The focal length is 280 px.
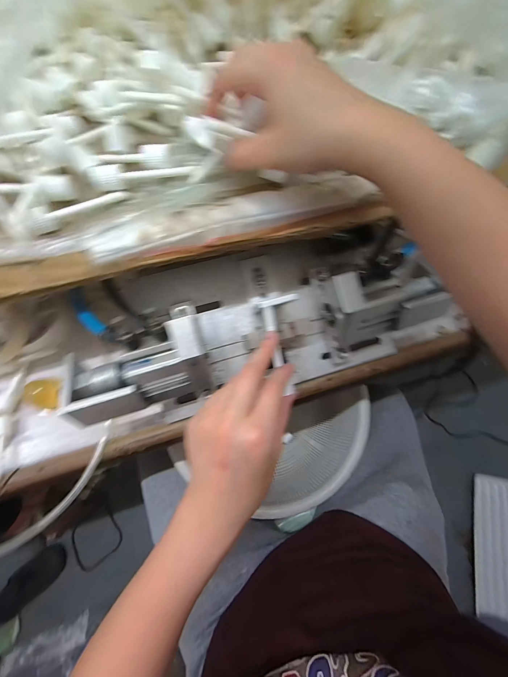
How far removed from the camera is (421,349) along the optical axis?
35.1cm

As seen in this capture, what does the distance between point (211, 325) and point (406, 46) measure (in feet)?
1.011

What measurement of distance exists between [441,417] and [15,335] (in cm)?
144.1

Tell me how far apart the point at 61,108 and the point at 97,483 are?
38.78 inches

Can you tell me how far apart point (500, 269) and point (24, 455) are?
0.454m

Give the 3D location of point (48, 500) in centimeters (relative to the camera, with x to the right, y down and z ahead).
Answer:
(-61.4, 48.5, 83.0)

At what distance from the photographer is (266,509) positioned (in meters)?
0.451

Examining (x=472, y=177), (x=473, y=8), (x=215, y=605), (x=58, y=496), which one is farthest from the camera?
(x=58, y=496)

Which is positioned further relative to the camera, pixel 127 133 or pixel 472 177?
pixel 127 133

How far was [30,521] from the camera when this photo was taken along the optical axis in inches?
31.83

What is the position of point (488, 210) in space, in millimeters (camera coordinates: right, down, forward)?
(131, -71, 155)

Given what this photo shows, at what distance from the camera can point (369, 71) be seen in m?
0.269

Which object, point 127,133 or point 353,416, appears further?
point 353,416

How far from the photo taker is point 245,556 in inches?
15.75

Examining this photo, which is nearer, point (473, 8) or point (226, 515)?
point (226, 515)

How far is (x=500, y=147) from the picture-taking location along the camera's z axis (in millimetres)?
260

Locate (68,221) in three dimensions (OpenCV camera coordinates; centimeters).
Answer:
(-15.3, -9.7, 22.9)

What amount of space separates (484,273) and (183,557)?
0.912 ft

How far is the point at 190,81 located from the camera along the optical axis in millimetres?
228

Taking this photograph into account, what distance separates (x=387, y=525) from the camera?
38.6 cm

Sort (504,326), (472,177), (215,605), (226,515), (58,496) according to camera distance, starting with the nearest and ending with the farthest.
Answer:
(472,177) < (504,326) < (226,515) < (215,605) < (58,496)

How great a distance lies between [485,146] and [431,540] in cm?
47.8

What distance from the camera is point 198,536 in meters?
0.201
